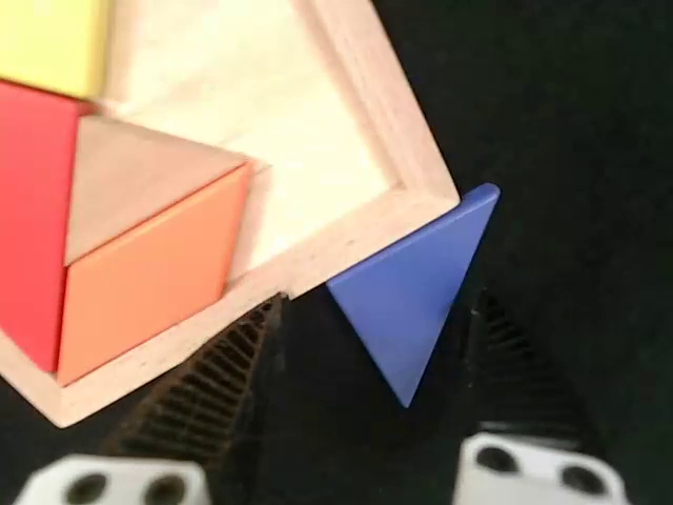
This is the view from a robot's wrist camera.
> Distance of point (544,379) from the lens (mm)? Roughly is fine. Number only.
94
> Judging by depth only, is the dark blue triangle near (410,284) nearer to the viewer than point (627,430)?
yes
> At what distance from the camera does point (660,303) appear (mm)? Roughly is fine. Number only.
145
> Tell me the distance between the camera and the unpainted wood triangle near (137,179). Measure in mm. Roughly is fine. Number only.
112
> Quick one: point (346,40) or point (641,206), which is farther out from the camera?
point (641,206)
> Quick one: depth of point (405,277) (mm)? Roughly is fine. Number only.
125
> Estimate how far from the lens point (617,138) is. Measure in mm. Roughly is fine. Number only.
124
